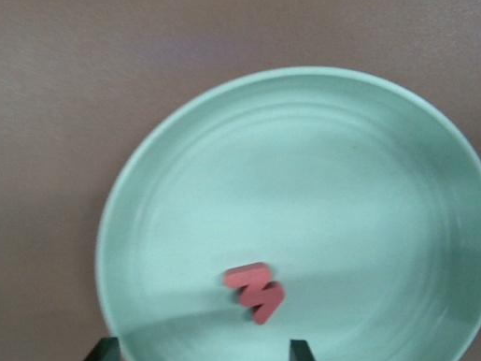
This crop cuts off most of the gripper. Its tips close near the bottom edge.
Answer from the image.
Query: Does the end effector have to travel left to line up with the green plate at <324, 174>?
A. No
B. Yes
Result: A. No
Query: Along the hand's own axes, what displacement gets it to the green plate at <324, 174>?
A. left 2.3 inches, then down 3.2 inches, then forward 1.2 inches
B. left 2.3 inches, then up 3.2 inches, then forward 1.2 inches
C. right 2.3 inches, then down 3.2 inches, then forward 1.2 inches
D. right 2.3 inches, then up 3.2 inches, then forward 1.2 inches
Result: D. right 2.3 inches, then up 3.2 inches, then forward 1.2 inches
